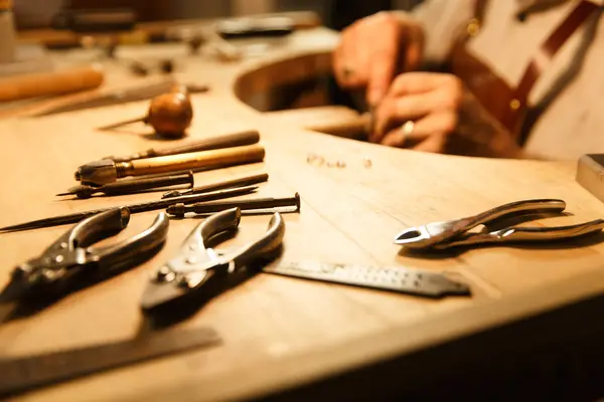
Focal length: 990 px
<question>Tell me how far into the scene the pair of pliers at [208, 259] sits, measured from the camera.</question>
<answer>66 cm</answer>
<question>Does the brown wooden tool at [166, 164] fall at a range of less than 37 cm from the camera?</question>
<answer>no</answer>
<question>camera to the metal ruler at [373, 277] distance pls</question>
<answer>66 cm</answer>
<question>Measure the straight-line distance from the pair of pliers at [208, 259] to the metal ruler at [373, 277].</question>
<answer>11 cm</answer>
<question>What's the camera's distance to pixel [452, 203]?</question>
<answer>79 cm</answer>
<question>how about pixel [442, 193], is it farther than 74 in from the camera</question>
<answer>no</answer>
